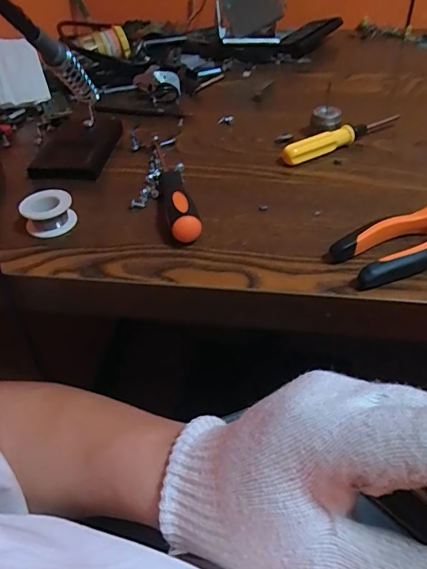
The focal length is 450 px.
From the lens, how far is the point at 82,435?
0.915 feet

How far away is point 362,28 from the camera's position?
29.25 inches

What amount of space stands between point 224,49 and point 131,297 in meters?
0.477

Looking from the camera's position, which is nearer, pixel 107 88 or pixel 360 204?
pixel 360 204

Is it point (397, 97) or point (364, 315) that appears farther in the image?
point (397, 97)

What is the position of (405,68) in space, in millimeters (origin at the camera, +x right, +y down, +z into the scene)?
(267, -301, 626)

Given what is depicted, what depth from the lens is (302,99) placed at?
0.553 metres

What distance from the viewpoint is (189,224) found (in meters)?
0.354

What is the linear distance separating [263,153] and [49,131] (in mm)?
254

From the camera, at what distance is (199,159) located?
0.475 m

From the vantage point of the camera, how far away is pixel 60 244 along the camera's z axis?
15.14 inches

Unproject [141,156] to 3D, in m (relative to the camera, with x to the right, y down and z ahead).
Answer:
(-0.077, -0.138, 0.485)

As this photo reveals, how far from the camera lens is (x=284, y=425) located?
0.566 ft

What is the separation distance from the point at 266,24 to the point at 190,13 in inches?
7.15

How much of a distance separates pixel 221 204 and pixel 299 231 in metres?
0.078

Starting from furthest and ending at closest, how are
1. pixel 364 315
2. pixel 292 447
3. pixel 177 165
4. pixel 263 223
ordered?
1. pixel 177 165
2. pixel 263 223
3. pixel 364 315
4. pixel 292 447

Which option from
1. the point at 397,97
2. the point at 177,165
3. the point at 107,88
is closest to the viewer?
the point at 177,165

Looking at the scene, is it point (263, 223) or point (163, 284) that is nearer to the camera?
point (163, 284)

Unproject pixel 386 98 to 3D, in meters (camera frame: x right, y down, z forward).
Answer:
(0.213, -0.230, 0.557)

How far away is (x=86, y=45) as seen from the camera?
610 millimetres

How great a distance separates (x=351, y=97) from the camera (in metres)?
0.557

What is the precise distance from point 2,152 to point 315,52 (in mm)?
467

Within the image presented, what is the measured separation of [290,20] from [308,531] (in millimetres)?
766
